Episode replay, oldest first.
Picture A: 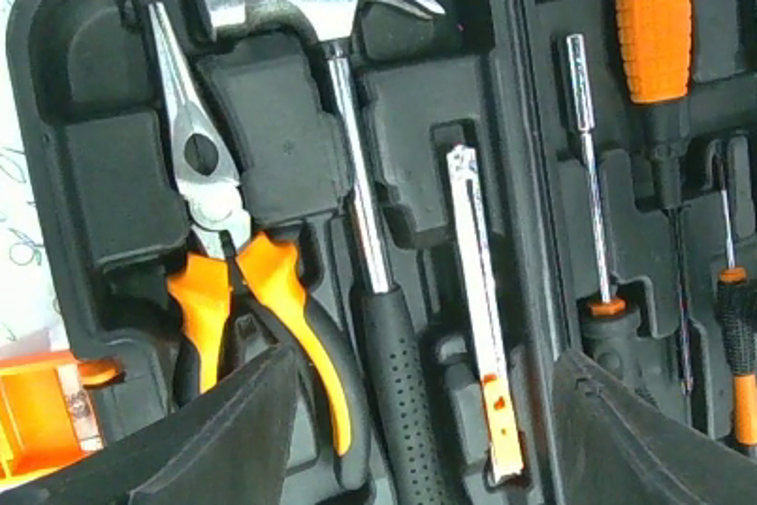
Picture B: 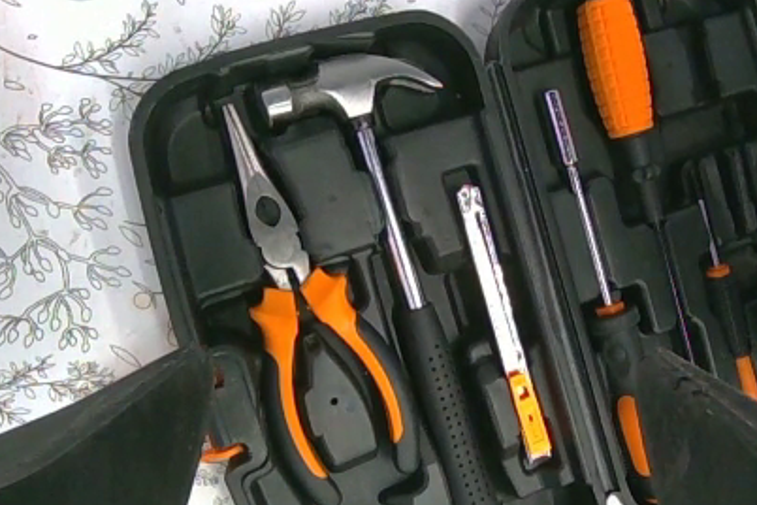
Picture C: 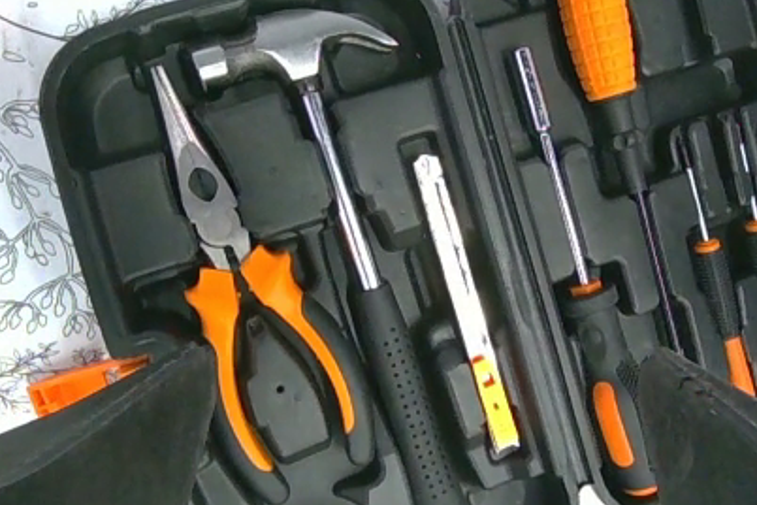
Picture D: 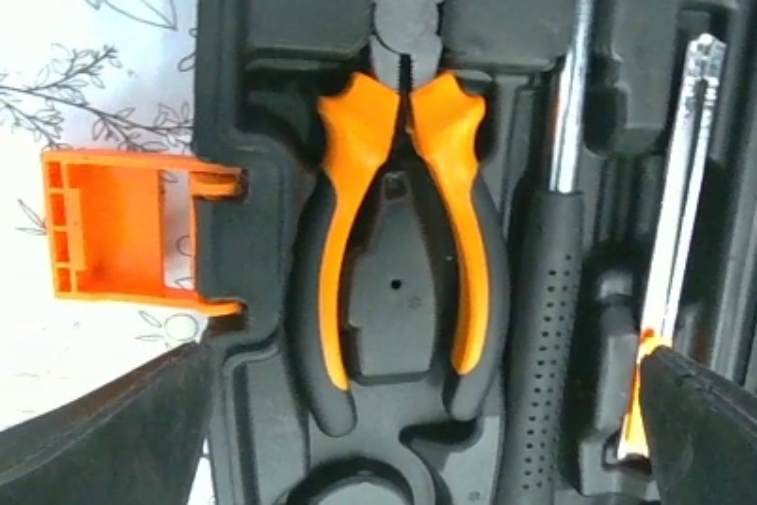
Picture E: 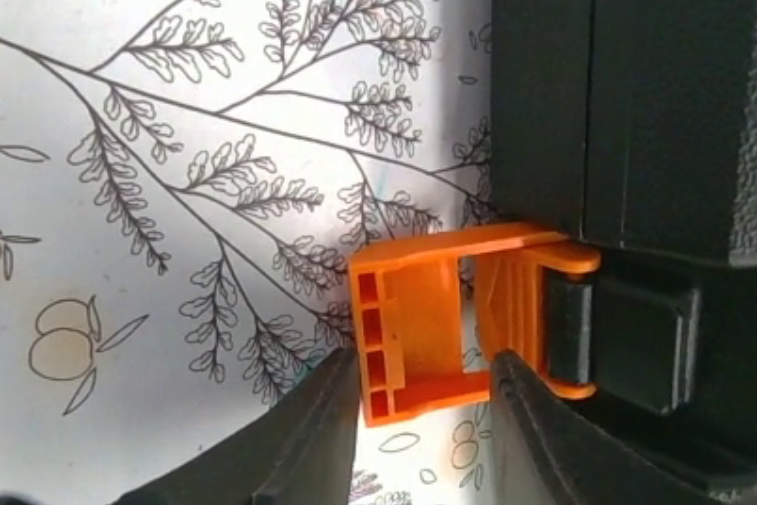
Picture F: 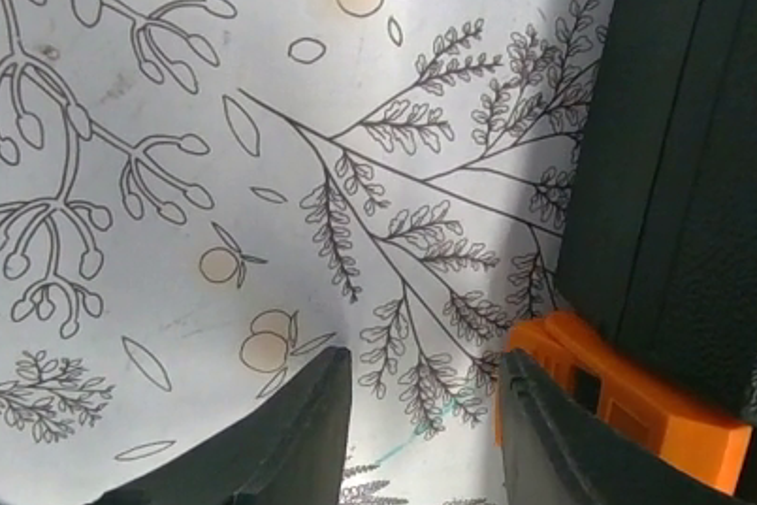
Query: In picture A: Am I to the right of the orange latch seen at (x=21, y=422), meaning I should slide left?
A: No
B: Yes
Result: B
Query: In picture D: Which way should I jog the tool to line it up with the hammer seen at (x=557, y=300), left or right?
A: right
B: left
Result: A
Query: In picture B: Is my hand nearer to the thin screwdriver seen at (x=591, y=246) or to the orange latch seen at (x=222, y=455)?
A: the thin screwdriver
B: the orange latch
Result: B
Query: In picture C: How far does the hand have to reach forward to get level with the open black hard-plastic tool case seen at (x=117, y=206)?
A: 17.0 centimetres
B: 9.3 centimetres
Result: B
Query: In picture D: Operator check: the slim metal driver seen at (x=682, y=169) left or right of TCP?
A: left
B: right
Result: B
